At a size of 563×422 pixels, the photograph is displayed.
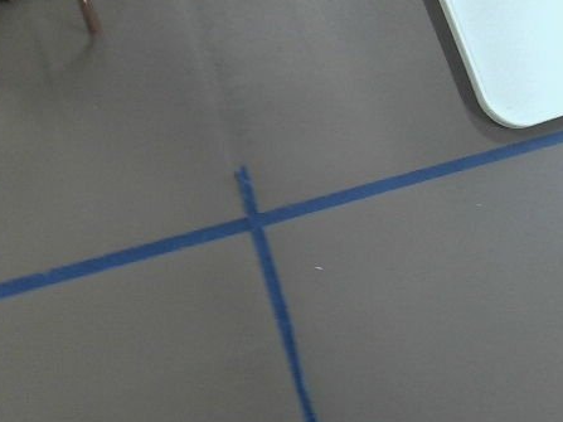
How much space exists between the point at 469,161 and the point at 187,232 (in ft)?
0.724

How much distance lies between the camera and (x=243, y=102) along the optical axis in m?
0.420

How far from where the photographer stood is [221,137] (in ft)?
1.347

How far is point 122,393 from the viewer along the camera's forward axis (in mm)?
362

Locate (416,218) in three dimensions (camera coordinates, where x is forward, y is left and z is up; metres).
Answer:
(0.428, -0.100, -0.006)

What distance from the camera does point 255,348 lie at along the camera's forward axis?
0.384 metres

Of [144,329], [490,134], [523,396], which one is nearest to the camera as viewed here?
[144,329]

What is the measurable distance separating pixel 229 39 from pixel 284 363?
0.230 meters

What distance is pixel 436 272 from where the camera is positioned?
422 mm

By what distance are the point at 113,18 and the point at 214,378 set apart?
0.825ft

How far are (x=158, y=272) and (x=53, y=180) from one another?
87 millimetres

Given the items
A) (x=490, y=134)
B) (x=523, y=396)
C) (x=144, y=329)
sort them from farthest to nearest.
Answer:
(x=490, y=134) > (x=523, y=396) > (x=144, y=329)

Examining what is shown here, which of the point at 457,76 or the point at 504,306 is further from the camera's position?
the point at 457,76

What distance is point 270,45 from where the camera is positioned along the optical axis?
1.421 ft

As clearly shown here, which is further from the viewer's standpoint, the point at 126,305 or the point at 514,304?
the point at 514,304

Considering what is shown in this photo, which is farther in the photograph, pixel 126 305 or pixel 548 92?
pixel 548 92

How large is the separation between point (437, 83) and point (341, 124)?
0.089 m

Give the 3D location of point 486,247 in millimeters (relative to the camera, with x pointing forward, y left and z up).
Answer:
(434, -156, -28)

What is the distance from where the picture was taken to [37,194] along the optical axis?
0.379m

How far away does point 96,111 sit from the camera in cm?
39.8

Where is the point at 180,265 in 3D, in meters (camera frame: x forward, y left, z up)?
(0.386, 0.065, -0.035)

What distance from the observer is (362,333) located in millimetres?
401

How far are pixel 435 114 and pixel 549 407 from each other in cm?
23.8
